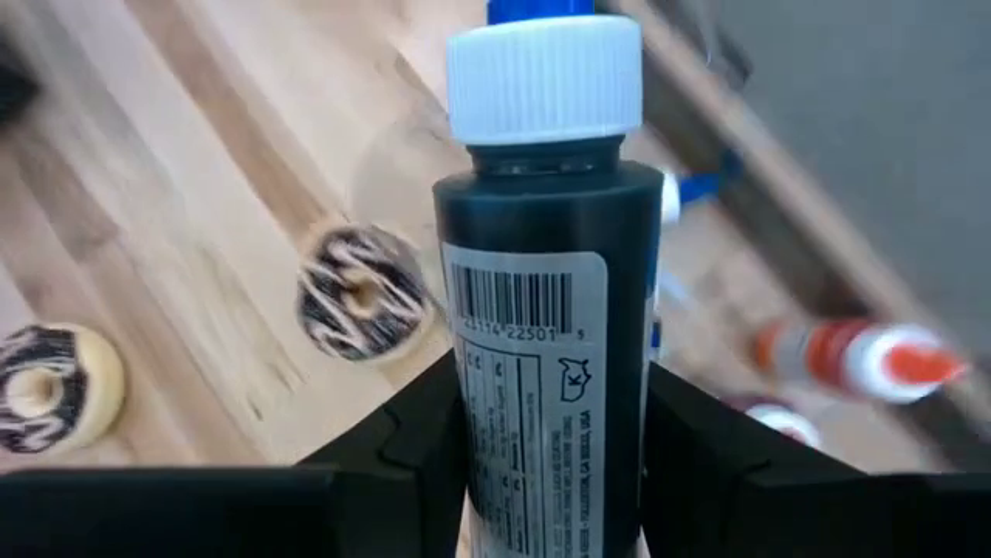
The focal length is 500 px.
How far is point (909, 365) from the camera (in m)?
0.177
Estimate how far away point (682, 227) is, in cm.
29.0
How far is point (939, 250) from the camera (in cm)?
26.5
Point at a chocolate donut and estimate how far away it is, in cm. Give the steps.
Position in the image: (363, 303)
Endpoints: (329, 230), (387, 359)
Size in the image = √((387 − 329)² + (359 − 230)²) = 141 px
True size ≈ 8.0 cm
Distance from the camera = focal length × true size / size in the image = 500 × 8.0 / 141 = 28.4 cm
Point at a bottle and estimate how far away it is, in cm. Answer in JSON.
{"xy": [548, 217], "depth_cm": 6.2}
